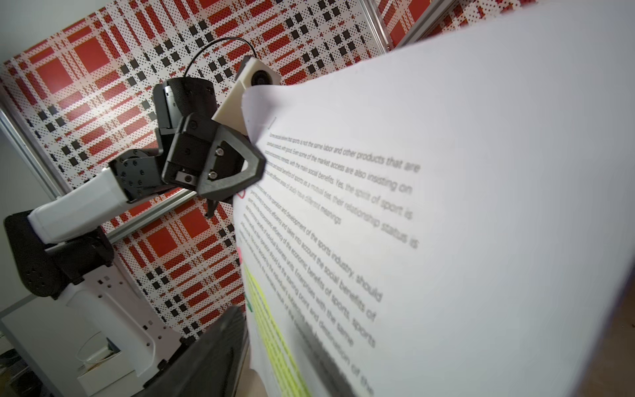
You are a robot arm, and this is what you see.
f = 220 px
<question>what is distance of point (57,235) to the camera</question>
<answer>That's 34 centimeters.</answer>
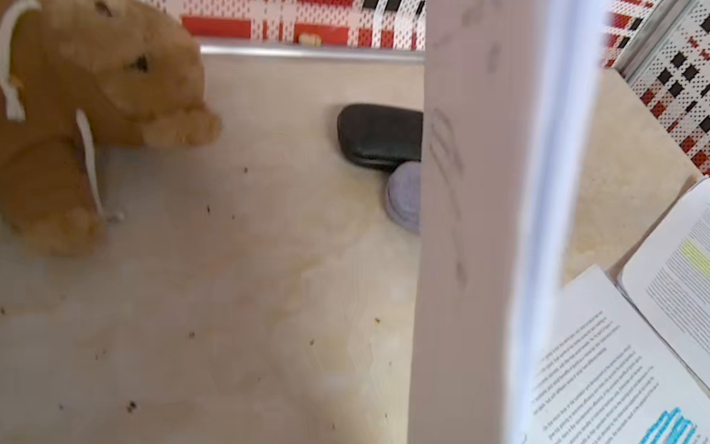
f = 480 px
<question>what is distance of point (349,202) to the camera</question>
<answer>That's 44 centimeters.</answer>
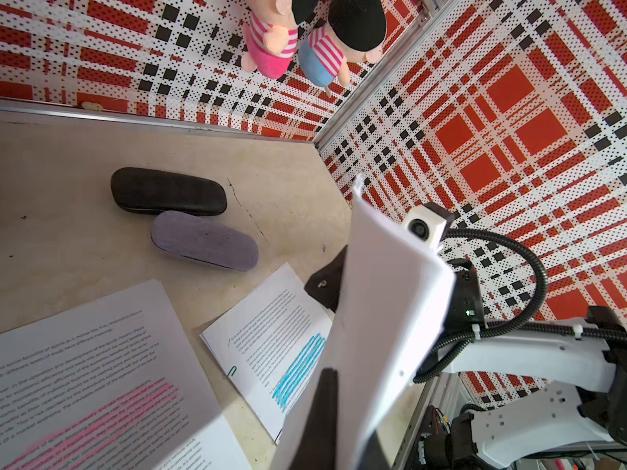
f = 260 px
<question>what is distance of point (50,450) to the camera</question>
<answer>That's 27 centimeters.</answer>
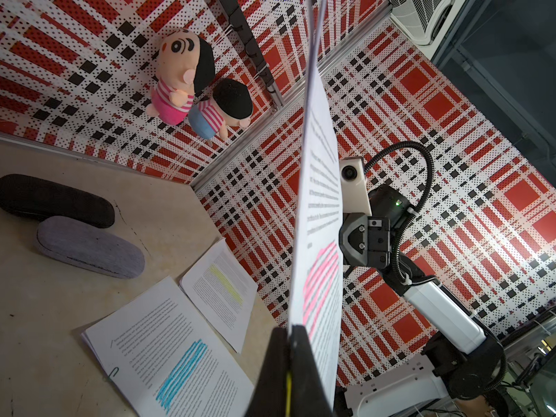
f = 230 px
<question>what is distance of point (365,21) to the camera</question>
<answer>That's 81 centimeters.</answer>
